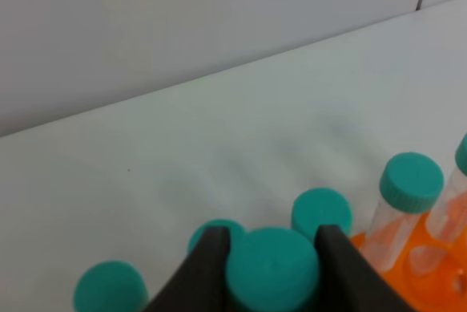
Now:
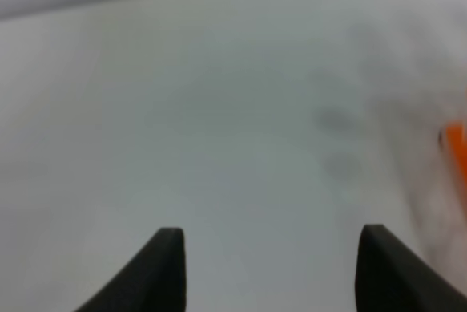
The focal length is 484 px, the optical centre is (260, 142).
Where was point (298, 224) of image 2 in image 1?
out of view
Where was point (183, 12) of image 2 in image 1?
out of view
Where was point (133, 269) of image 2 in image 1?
on the gripper
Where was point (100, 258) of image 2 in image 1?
out of view
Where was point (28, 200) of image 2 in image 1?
out of view
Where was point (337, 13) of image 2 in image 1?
[32, 174]
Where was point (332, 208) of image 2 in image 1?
out of view
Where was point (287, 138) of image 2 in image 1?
out of view
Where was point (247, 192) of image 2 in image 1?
out of view
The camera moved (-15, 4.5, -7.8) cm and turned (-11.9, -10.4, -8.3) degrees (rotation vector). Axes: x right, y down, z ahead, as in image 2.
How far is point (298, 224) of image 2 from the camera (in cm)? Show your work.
Same point in image 1: out of view, so can't triangulate
Estimated depth ≈ 28.9 cm
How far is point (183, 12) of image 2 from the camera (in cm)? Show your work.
Same point in image 1: out of view, so can't triangulate
Estimated depth ≈ 38.9 cm
